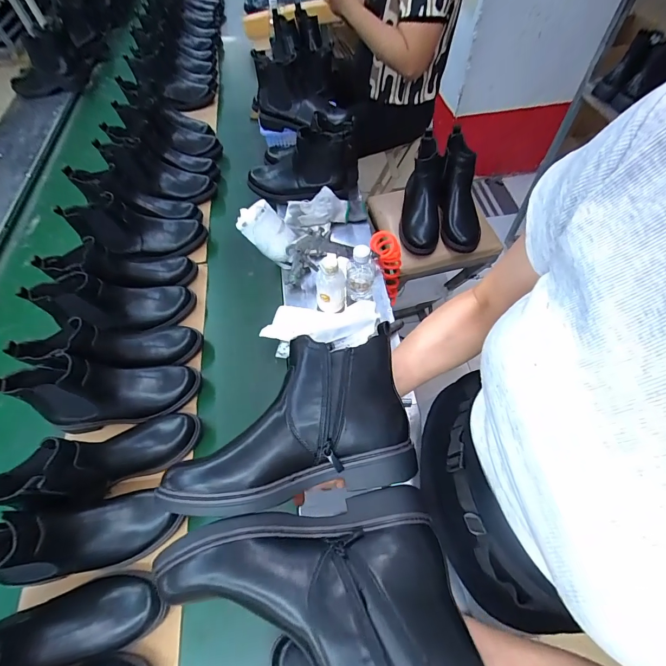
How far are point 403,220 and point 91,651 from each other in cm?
97.6

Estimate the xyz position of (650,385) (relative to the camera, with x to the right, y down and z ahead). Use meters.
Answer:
(0.165, 0.027, 0.182)

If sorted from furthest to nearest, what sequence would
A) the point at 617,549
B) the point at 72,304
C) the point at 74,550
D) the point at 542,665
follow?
the point at 72,304 > the point at 74,550 > the point at 542,665 > the point at 617,549

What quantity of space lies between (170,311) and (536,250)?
2.400ft

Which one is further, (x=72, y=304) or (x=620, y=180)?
(x=72, y=304)

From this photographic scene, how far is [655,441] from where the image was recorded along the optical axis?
0.178m

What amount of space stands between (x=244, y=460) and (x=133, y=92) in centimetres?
128.3

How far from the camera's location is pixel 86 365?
1.949ft

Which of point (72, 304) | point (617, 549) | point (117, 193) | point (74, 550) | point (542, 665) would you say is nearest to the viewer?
point (617, 549)

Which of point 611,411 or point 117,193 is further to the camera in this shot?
point 117,193

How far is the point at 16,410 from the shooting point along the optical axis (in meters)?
0.704

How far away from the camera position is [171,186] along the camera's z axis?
0.984 m

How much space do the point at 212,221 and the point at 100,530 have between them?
0.776 m

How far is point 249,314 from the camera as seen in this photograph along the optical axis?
0.838 meters

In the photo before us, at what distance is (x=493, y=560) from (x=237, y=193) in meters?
1.108

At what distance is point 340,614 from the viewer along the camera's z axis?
11.27 inches

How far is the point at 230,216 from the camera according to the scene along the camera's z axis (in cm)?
103.1

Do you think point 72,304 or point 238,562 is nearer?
point 238,562

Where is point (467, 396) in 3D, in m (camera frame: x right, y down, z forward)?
(0.170, 0.081, 0.442)

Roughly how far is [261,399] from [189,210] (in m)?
0.560

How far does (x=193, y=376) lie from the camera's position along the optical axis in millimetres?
693

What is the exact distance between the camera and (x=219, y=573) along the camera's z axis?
30.5 cm

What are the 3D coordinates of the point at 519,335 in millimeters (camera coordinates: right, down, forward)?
(136, 2, 257)
